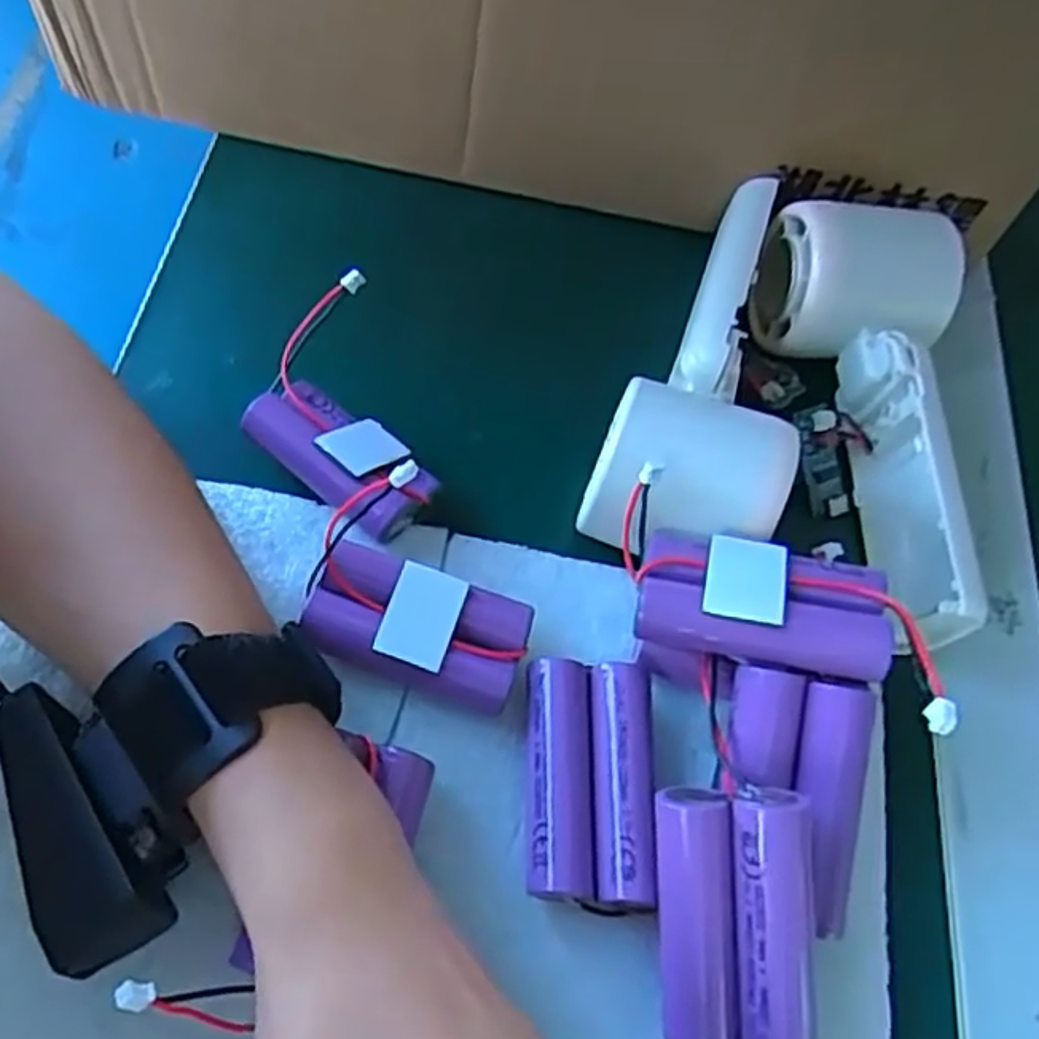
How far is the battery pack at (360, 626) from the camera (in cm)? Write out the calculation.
Edges: (308, 592), (516, 672)
Physical span ≈ 6.9 cm
Span in the image = sqrt((516 - 308)^2 + (672 - 592)^2) = 223 px
Focal length ≈ 910 px
Depth = focal length * physical span / span in the image = 910 * 6.9 / 223 = 28.2 cm
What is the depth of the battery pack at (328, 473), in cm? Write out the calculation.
Edges: (256, 396), (414, 516)
Physical span ≈ 6.8 cm
Span in the image = sqrt((414 - 256)^2 + (516 - 396)^2) = 198 px
Depth = focal length * physical span / span in the image = 910 * 6.8 / 198 = 31.3 cm
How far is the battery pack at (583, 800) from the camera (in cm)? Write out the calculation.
Edges: (603, 662), (603, 912)
Physical span ≈ 7.2 cm
Span in the image = 912 - 662 = 250 px
Depth = focal length * physical span / span in the image = 910 * 7.2 / 250 = 26.2 cm
